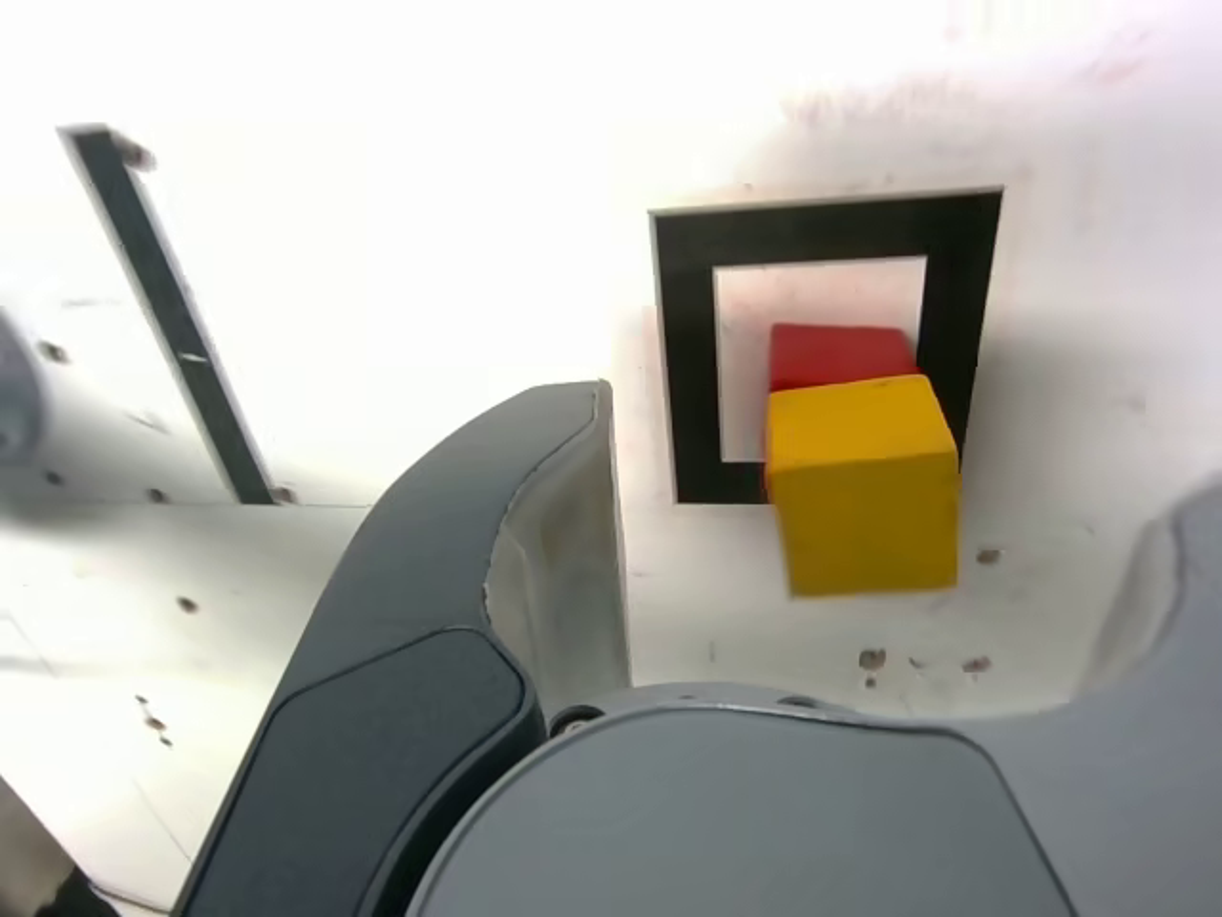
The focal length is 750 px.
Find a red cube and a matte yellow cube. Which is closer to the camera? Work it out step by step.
Red cube: pixel (808, 354), depth ≈ 21.9 cm
Matte yellow cube: pixel (863, 459), depth ≈ 17.2 cm
Compare the depths: 17.2 < 21.9
Answer: matte yellow cube
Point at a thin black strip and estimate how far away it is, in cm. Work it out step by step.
Location: (125, 214)
Endpoints: (84, 127), (262, 504)
Apparent size = √((262 - 84)² + (504 - 127)²) = 417 px
Actual size ≈ 14.9 cm
Distance = focal length · actual size / apparent size = 750 · 14.9 / 417 = 26.8 cm
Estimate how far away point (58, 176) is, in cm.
25.1
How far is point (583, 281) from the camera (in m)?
0.238
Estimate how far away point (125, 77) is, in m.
0.229
